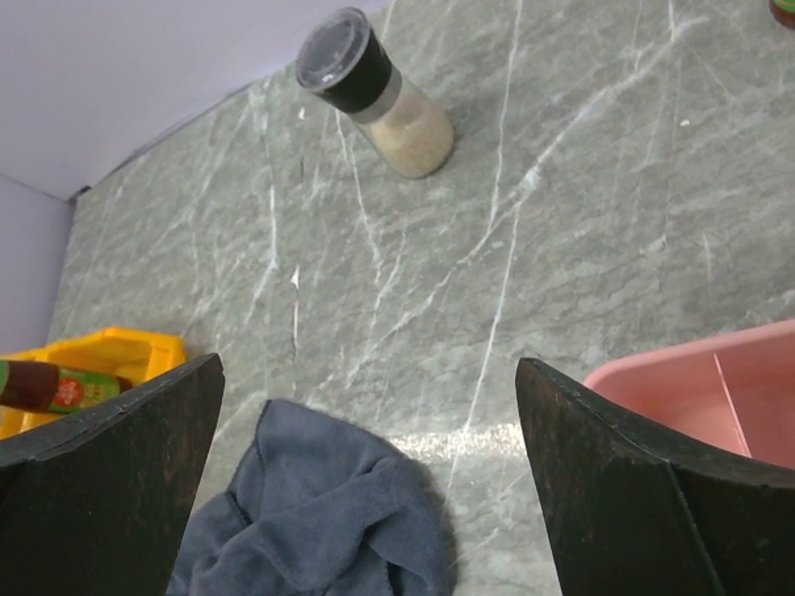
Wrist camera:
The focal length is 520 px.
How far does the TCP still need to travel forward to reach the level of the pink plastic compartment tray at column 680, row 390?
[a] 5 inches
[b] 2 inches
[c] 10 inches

b

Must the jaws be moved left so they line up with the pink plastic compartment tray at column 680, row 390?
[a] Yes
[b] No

b

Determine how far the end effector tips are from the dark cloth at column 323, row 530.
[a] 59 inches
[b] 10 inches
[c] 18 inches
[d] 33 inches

b

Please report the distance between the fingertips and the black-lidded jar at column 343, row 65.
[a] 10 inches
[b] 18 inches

a

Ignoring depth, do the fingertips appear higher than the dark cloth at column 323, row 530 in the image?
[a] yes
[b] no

a

